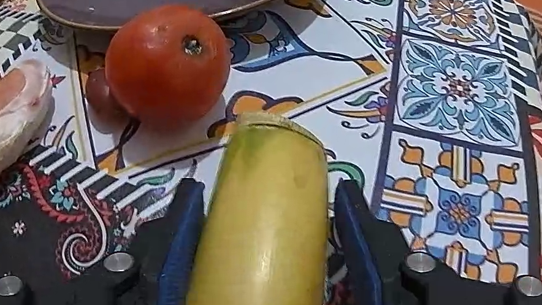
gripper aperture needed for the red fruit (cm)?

4.7 cm

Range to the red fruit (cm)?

12.4 cm

